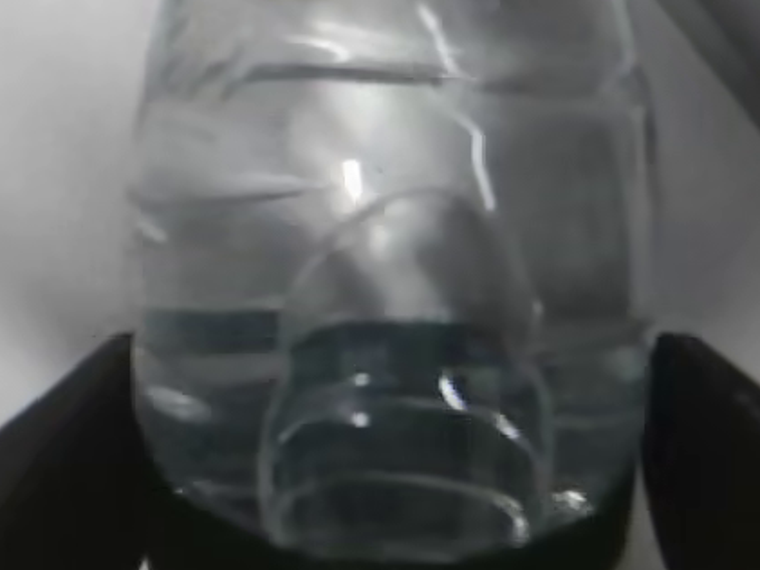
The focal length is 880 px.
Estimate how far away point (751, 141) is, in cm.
13.5
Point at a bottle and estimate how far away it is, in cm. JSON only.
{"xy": [394, 175], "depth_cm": 11.9}
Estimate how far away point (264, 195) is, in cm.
11.8
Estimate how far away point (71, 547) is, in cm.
9.0
